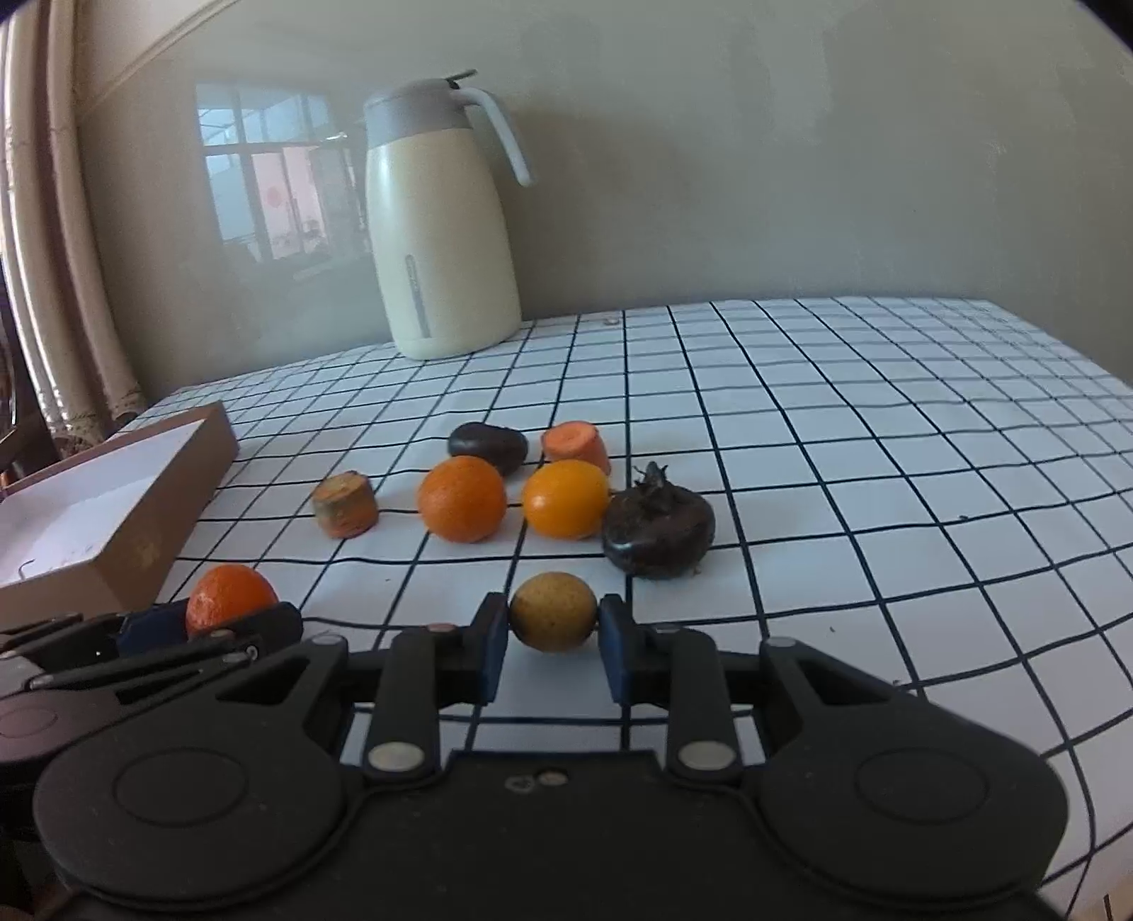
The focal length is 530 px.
Question: how wide the orange fruit located at (462,500) is in mm?
Answer: 38 mm

Question: will need to grip the dark wrinkled fruit located at (658,529), how wide is it
Report lengths in mm.
Answer: 40 mm

